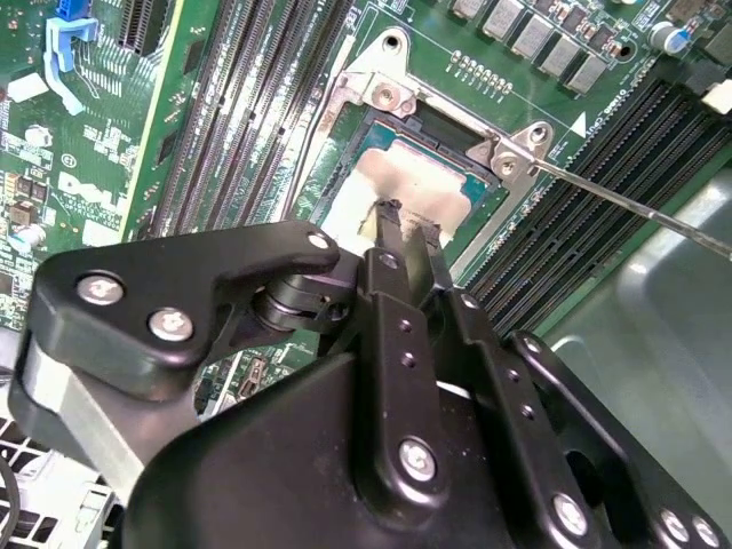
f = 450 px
Input: From where this photo was taken, how far away is the thin locking lever at (641, 212), in millimetres? Answer in a sentence.
Output: Along the camera's viewing axis, the thin locking lever at (641, 212) is 108 mm out.
Input: By what amount is the point at (224, 154) deeper than the point at (212, 253), in millimetres? Answer in a sentence.
Output: Behind the point at (212, 253), at a greater camera distance, sits the point at (224, 154), by 64 mm.
Input: Please determine how far apart the thin locking lever at (641, 212) and the point at (141, 57) are. Use millimetres. Answer in a sentence.
Output: The actual distance between the thin locking lever at (641, 212) and the point at (141, 57) is close to 149 mm.
Input: Estimate the distance between the camera and the point at (46, 309). Use millimetres. Answer in a sentence.
Output: From where the picture was taken, the point at (46, 309) is about 64 mm away.
Input: Between the point at (100, 54) and the point at (280, 315), which is at greater depth? Answer in a sentence.
Output: Of the point at (100, 54) and the point at (280, 315), the more remote from the camera is the point at (100, 54).
Input: Judging by depth only, is the point at (134, 424) nearer to the viewer than the point at (141, 57)? Answer yes or no.
Output: yes
